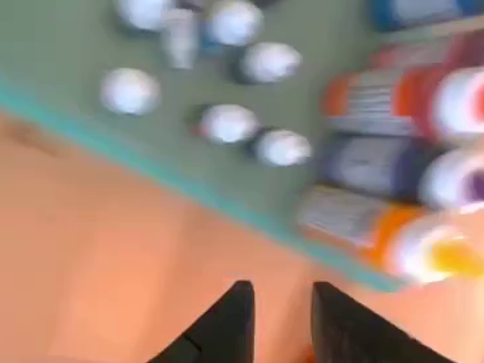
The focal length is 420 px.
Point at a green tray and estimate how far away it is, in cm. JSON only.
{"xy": [25, 51], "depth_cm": 17.9}
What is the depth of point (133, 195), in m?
0.22
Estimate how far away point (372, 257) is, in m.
0.20
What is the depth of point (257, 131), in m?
0.24
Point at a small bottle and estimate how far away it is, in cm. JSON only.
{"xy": [129, 93], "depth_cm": 19.8}
